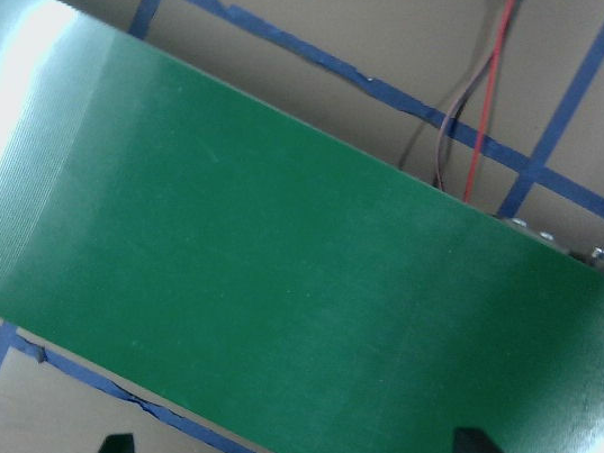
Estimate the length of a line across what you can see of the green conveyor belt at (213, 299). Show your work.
Physical span ≈ 14.4 cm
Endpoints: (166, 396), (300, 123)
Apparent span = √((300 − 166)² + (396 − 123)²) = 304 px
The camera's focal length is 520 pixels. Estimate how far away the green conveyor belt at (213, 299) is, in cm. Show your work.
Distance from the camera = focal length × physical span / apparent span = 520 × 14.4 / 304 = 24.6 cm
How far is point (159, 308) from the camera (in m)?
0.249
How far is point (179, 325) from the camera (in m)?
0.250
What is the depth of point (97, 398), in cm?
33.8
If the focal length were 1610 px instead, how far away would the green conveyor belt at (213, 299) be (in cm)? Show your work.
Distance from the camera = focal length × physical span / apparent span = 1610 × 14.4 / 304 = 76.3 cm
